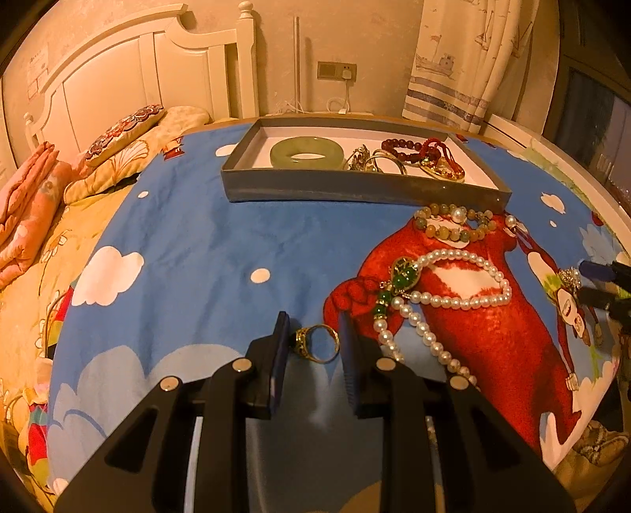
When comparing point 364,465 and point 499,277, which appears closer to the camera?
point 364,465

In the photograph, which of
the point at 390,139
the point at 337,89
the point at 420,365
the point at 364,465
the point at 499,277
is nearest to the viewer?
the point at 364,465

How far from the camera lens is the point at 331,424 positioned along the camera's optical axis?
0.305 ft

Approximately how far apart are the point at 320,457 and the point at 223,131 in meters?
0.414

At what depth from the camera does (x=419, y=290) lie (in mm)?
144

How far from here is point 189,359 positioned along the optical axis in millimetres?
110

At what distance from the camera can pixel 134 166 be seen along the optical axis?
553 mm

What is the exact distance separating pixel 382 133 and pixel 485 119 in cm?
53.8

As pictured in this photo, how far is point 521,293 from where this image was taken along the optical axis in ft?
0.458

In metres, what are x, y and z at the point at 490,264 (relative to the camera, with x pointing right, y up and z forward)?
(0.136, -0.004, 0.152)

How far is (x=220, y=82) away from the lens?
2.488 feet

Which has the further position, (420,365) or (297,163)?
(297,163)

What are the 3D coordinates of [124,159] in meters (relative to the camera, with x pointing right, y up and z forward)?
(-0.610, 0.320, 0.550)

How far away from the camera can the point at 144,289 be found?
0.137 metres

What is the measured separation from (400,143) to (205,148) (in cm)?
27.1

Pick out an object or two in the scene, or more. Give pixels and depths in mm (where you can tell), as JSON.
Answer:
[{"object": "gold ring", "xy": [317, 343]}, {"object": "shallow grey cardboard tray", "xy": [355, 189], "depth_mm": 194}]

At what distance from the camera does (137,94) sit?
2.223ft

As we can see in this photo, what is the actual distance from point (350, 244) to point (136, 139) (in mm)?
850
